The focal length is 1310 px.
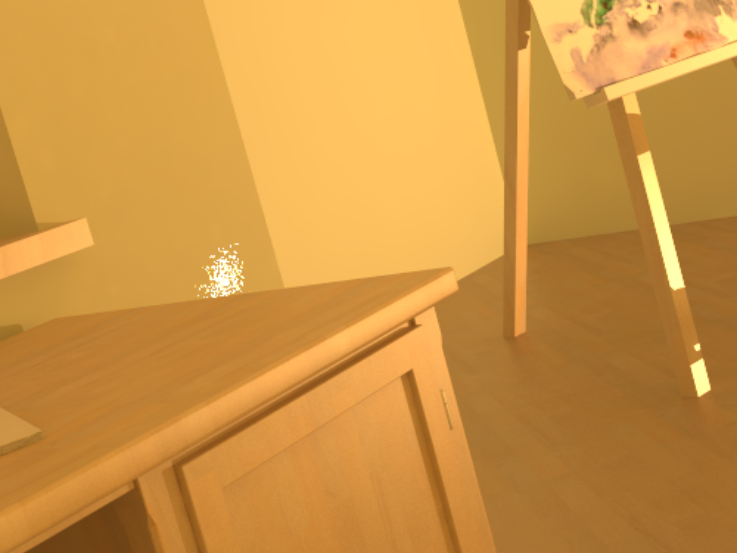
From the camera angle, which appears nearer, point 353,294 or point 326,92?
point 353,294

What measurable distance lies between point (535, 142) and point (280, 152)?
1361mm

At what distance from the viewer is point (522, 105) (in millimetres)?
3709

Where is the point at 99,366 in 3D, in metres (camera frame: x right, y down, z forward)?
(-0.28, 0.09, 1.37)

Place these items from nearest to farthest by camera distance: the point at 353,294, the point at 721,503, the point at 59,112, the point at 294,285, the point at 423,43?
the point at 353,294
the point at 59,112
the point at 721,503
the point at 294,285
the point at 423,43

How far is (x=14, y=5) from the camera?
185 cm

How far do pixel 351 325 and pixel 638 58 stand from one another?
199 cm

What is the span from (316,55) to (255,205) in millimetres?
2467

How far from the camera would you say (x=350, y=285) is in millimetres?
1448

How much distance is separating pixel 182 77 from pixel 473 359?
1973mm

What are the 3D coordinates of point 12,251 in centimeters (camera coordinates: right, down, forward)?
(-48, -3, 175)

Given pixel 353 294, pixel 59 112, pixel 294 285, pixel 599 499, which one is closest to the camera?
pixel 353 294

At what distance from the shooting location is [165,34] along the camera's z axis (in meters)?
2.08

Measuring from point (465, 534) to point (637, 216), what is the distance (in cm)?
182

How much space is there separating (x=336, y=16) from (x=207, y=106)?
104 inches

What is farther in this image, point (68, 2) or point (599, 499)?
point (599, 499)

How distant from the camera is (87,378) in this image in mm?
1326

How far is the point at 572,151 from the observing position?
17.2 ft

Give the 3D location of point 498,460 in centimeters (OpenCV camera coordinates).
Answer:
(29, 41, 295)

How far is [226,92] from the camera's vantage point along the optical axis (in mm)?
2173

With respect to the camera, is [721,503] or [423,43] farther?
[423,43]

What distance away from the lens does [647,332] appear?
3664mm

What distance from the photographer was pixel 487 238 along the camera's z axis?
5.32m
